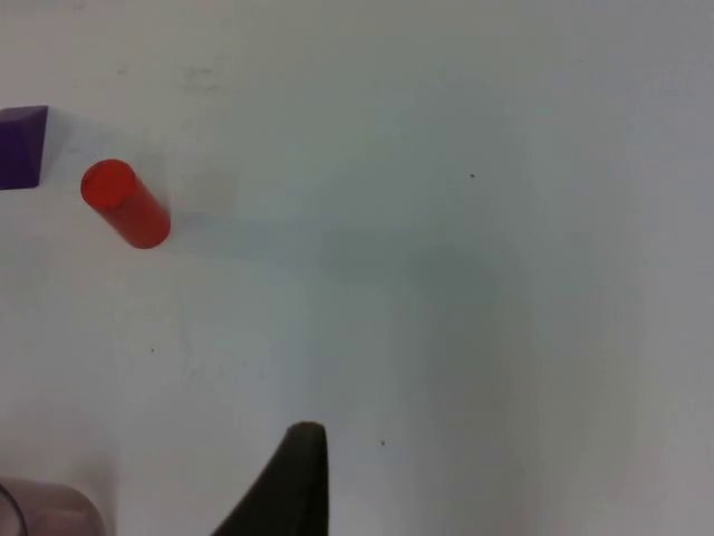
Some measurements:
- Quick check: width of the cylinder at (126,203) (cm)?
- 2.7 cm
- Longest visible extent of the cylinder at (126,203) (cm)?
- 6.1 cm
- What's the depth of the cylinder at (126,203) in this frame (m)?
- 0.359 m
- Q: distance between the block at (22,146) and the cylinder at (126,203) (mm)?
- 105 mm
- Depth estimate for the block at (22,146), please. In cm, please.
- 41.3 cm
